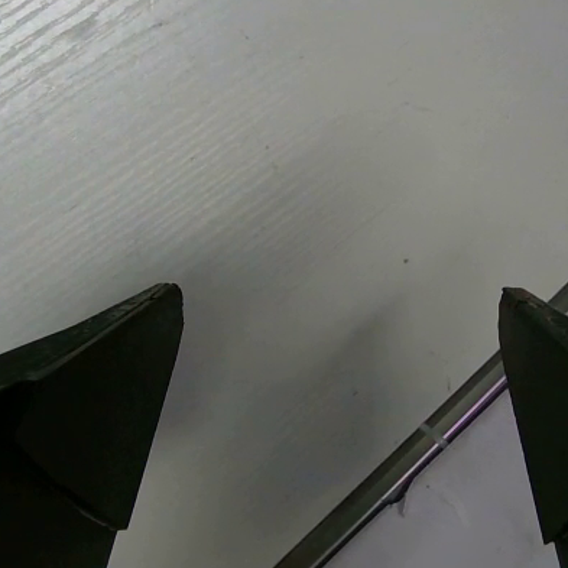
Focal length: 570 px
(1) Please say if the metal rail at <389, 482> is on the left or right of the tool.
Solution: right
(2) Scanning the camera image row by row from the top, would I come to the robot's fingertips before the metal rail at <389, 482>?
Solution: yes
